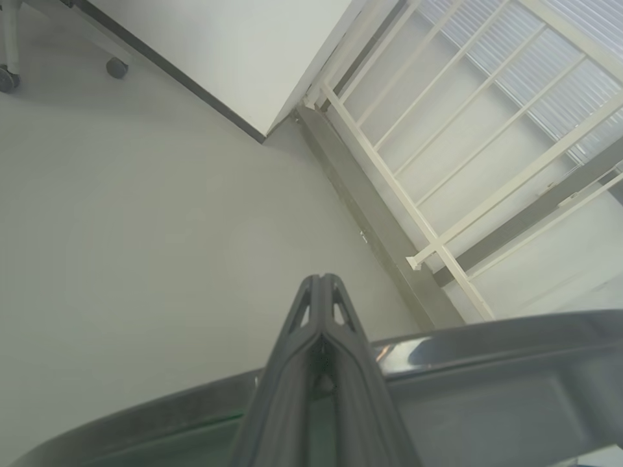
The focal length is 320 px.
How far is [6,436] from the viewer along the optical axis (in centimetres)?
45.2

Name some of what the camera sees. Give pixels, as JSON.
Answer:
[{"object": "pale railing", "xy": [435, 194]}]

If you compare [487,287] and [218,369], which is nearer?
[218,369]

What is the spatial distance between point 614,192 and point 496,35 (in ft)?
2.17

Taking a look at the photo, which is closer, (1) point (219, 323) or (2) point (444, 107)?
(1) point (219, 323)

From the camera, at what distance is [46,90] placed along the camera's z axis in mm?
924

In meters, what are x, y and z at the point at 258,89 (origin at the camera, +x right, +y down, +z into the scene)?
(-0.208, -0.581, 1.268)

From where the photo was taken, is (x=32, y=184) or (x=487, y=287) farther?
(x=487, y=287)

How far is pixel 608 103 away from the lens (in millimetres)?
818

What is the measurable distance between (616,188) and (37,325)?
143.8cm

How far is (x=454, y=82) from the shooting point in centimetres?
116.3

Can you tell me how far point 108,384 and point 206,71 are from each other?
116.7cm

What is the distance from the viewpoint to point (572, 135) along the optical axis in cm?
88.0

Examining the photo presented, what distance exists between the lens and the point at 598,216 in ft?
2.91

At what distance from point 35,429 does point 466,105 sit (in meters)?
1.41

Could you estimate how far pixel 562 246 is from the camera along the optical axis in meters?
0.95

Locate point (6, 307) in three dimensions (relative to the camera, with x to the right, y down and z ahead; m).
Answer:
(-0.516, 0.126, 0.547)

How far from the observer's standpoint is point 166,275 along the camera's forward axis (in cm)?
75.1
